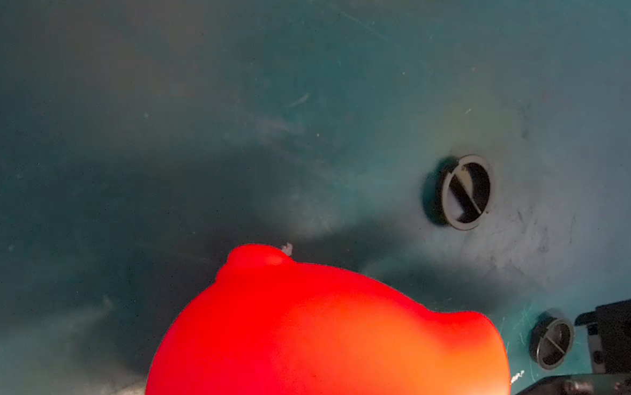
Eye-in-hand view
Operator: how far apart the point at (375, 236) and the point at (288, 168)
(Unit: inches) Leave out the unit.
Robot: 2.1
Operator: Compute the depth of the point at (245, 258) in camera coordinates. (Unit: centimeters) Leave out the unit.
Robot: 11.3
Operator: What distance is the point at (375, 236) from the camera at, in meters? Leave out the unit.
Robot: 0.176
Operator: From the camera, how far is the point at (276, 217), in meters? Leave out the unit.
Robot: 0.155
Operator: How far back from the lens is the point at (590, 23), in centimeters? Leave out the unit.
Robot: 21.8
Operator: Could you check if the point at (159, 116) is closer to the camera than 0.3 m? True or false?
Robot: true
